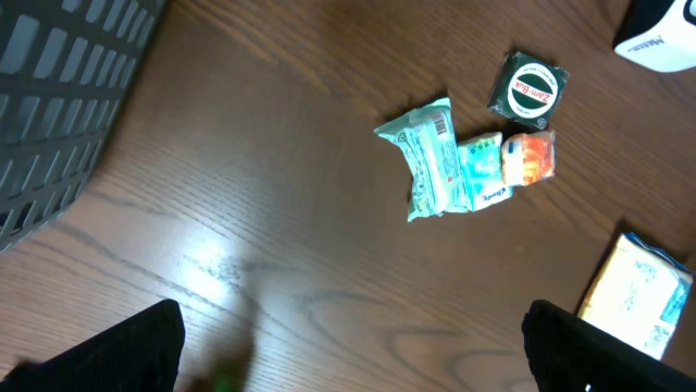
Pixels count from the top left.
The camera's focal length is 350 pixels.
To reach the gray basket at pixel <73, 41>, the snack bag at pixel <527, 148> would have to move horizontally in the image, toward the left.
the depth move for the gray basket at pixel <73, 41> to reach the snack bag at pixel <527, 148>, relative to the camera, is farther
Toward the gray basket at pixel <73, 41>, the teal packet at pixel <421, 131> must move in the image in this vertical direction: up.
